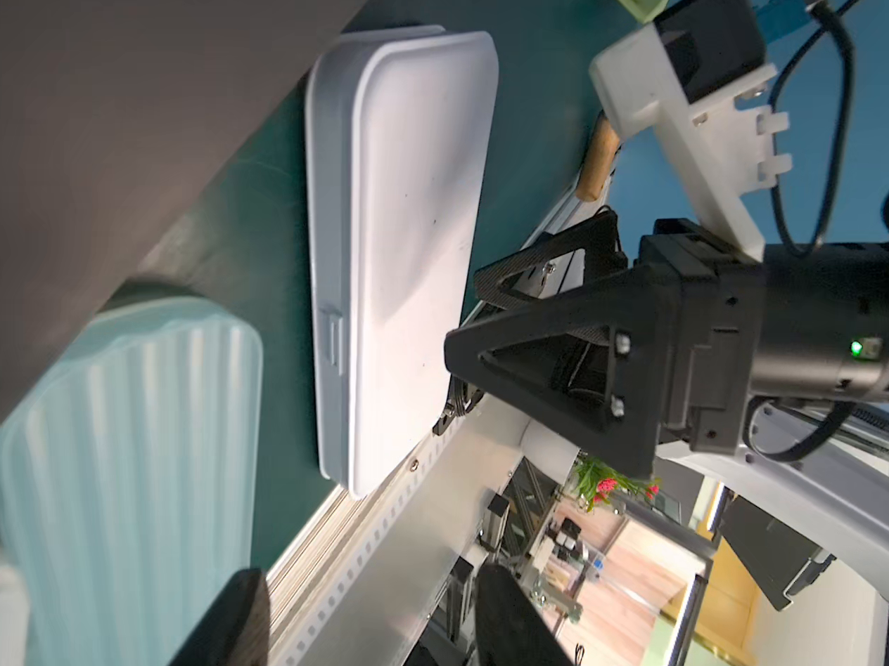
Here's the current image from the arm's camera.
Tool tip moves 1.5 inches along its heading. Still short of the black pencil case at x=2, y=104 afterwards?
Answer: no
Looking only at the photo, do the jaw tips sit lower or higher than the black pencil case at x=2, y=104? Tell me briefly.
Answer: The jaw tips are lower in the photo.
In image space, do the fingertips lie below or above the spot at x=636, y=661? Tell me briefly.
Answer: The fingertips appear above the spot at x=636, y=661 in the 2D image.
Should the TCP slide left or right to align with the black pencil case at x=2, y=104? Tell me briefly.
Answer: Easy: left.
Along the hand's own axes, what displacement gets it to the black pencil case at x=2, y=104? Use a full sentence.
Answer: It's 2.4 inches to the left, 3.1 inches up and 0.7 inches forward.
